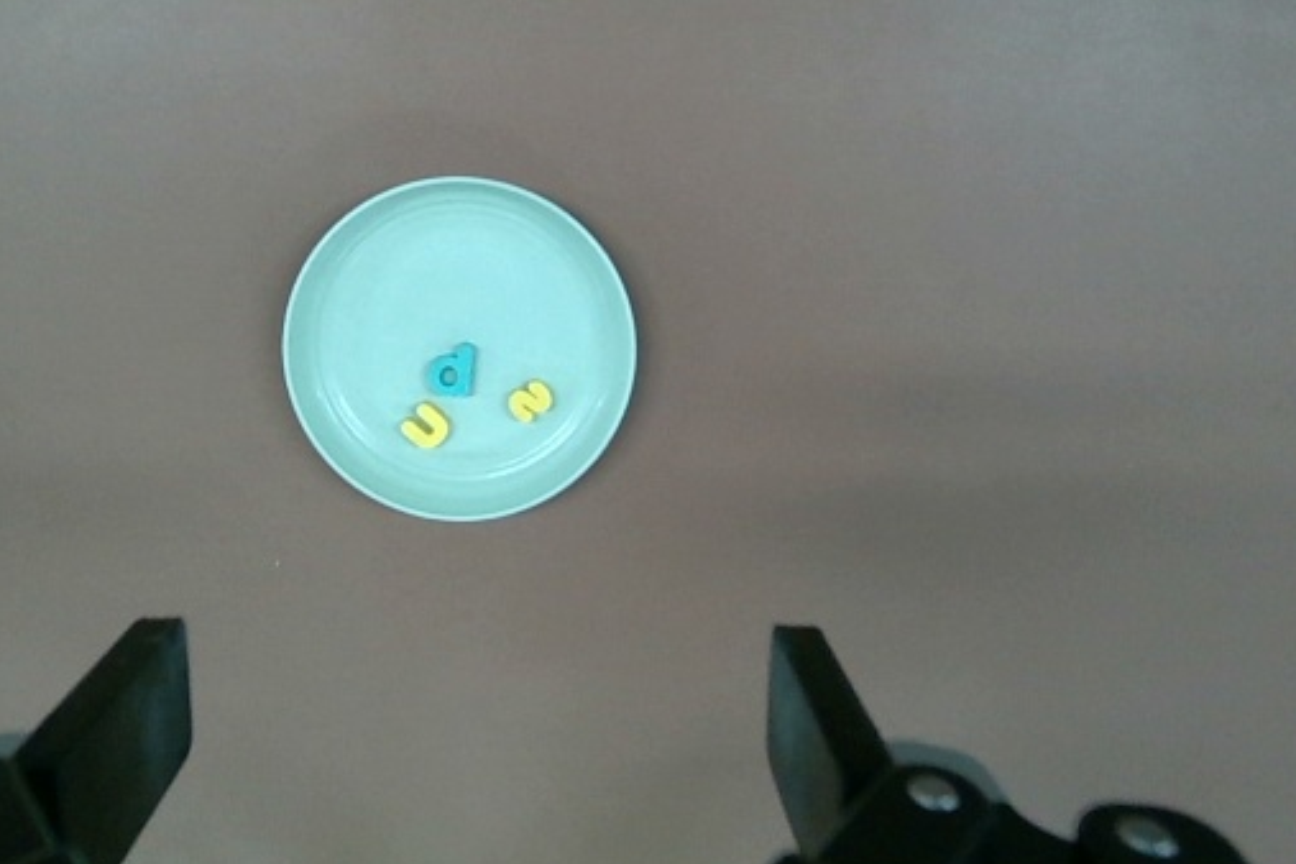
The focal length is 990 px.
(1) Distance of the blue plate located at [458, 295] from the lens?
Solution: The depth is 57.0 centimeters.
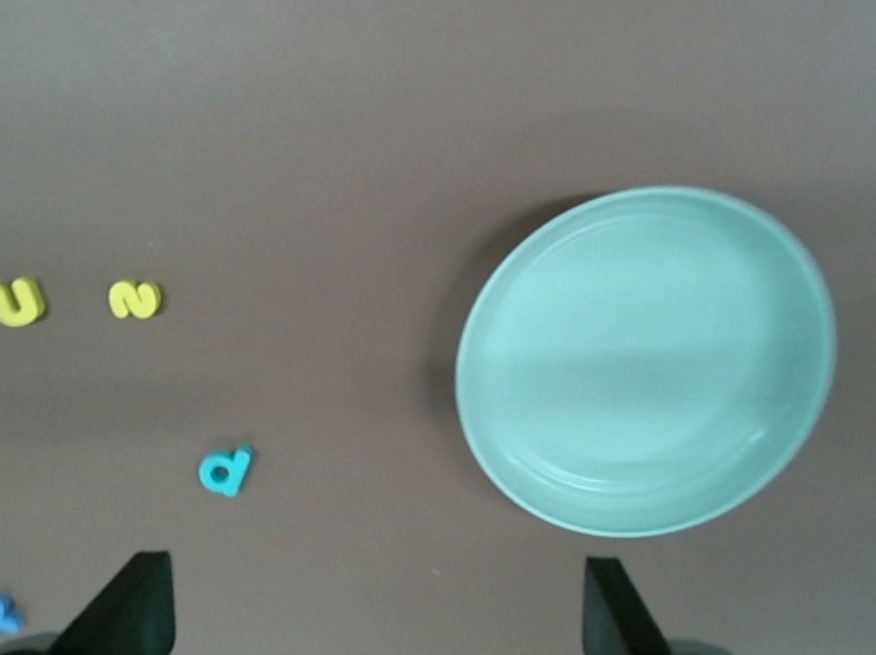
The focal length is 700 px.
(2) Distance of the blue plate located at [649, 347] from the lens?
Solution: The depth is 38.1 centimeters.
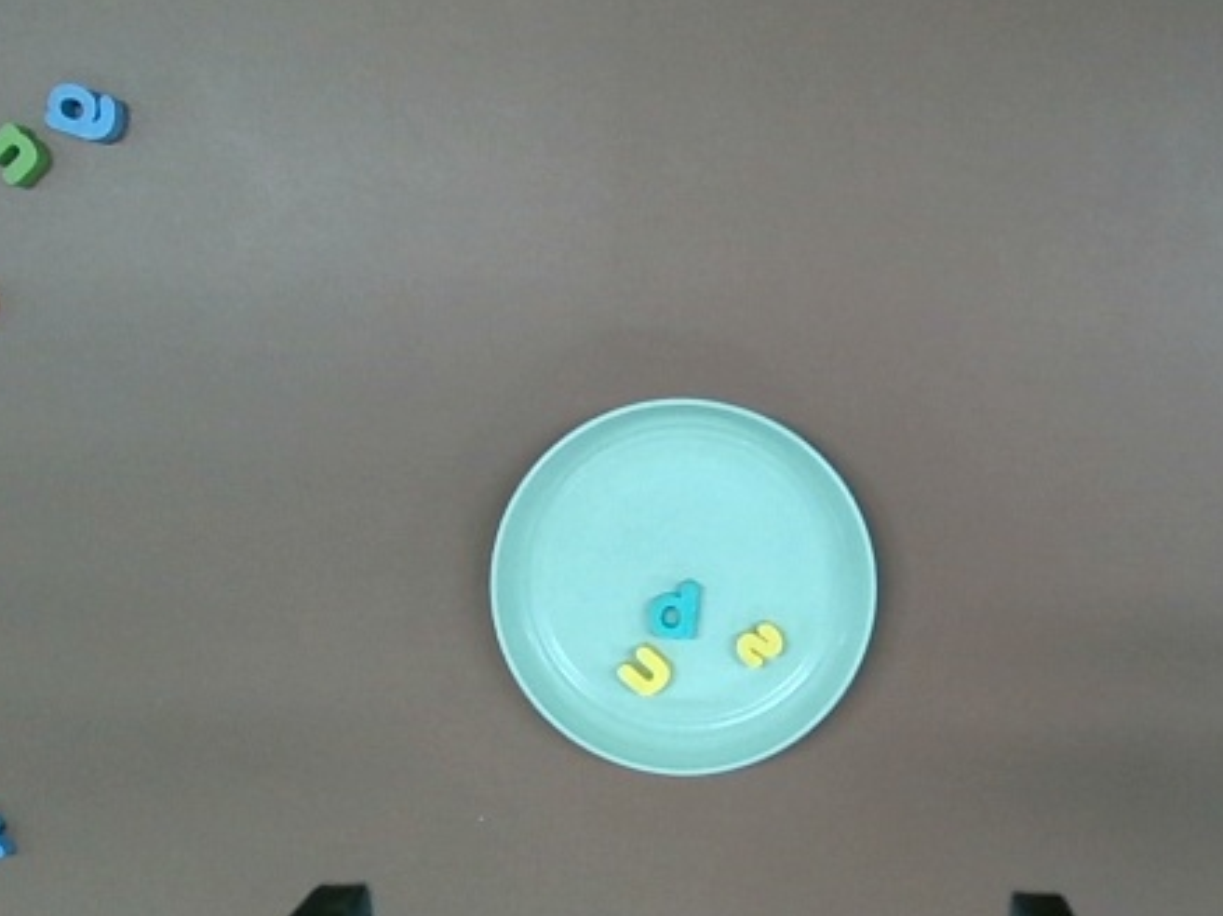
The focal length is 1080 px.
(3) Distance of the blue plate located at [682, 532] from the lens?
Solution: The depth is 57.0 centimeters.
